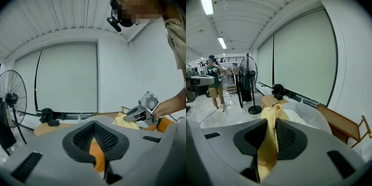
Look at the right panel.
### What's the depth to the point at x=268, y=70? Write numbers in words.
two hundred twenty-two centimetres

### the camera and the point at x=236, y=78 more than 190 centimetres apart? Reply YES or NO.
NO

### Say the depth of the point at x=260, y=84. Write numbers in words.
three hundred twelve centimetres

